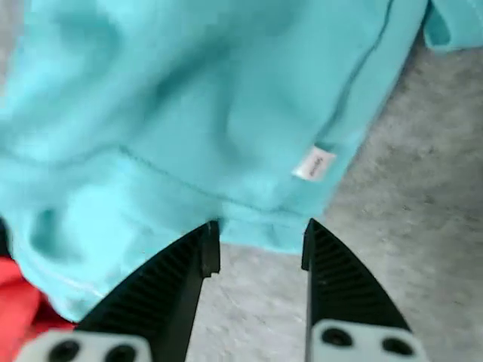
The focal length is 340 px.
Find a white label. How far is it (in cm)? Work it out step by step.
Location: (315, 163)
Endpoints: (304, 179), (325, 149)
Size in the image = √((325 - 304)² + (179 - 149)²) = 37 px
Actual size ≈ 1.4 cm
Distance from the camera = focal length · actual size / size in the image = 340 · 1.4 / 37 = 12.9 cm
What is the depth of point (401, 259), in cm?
17.5
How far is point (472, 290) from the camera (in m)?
0.18
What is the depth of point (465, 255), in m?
0.17
